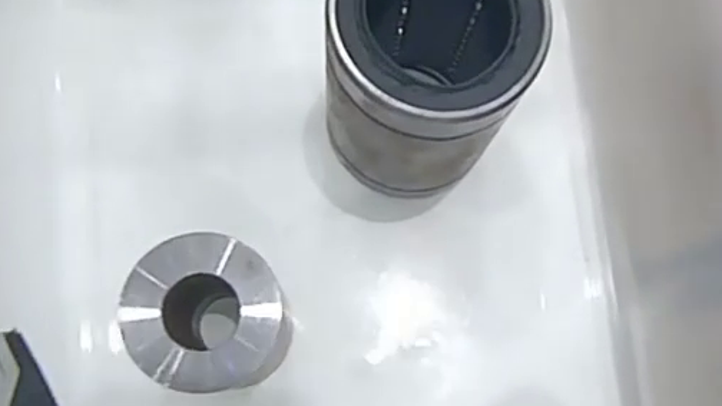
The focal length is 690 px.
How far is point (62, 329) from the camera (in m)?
0.205
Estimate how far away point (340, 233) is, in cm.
21.7
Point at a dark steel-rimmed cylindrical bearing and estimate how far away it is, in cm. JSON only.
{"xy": [436, 9], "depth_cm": 17.6}
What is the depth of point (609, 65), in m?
0.220
